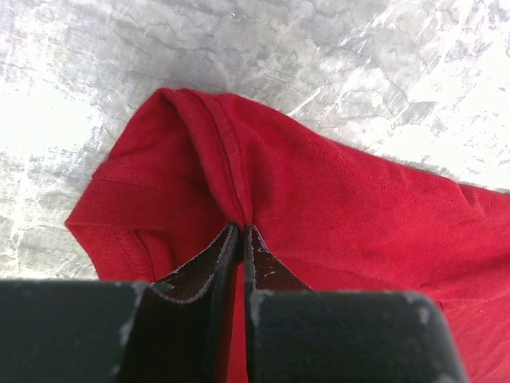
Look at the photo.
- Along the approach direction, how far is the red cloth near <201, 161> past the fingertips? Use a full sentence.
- Projected onto the approach axis, the distance from the fingertips to the red cloth near <201, 161> comes to 1.4 centimeters.
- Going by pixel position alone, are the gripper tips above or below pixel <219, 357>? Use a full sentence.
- In the picture, the gripper tips are above pixel <219, 357>.
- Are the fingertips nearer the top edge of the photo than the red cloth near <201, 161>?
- No.
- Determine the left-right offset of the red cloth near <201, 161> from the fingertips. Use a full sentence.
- Measured left/right from the fingertips, the red cloth near <201, 161> sits 1.7 centimeters to the left.
